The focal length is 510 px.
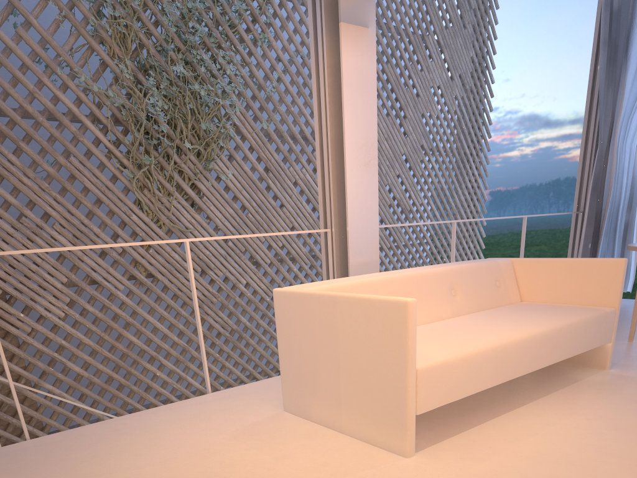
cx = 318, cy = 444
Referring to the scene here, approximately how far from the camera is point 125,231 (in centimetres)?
412

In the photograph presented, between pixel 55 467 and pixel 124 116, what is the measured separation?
226cm

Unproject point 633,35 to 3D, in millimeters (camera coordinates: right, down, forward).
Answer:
(1557, -2024, 2529)

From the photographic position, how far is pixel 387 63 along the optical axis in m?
3.85

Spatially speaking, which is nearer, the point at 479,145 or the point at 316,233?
the point at 316,233

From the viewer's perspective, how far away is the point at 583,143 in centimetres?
280

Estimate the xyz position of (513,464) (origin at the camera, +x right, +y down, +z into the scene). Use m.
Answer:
(0.42, 0.04, 1.10)

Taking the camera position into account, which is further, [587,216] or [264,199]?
[264,199]

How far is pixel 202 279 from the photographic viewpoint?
3.18 meters

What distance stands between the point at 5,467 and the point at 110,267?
1.86 metres

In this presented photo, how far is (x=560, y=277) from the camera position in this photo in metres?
1.72

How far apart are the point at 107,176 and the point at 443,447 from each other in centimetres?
392

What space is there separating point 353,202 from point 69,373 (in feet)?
10.5

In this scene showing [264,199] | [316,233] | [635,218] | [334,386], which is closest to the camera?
[334,386]

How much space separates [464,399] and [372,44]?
120 cm

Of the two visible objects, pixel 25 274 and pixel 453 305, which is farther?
pixel 25 274

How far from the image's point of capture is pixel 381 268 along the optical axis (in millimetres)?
4315

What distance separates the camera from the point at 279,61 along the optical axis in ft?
10.6

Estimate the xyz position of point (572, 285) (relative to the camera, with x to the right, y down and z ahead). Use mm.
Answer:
(840, -527, 1693)

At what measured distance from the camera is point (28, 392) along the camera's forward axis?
263cm

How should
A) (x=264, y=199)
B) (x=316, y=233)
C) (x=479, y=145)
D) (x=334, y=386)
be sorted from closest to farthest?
(x=334, y=386), (x=264, y=199), (x=316, y=233), (x=479, y=145)

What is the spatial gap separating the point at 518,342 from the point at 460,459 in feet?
1.29

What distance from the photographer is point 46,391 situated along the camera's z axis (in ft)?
13.4
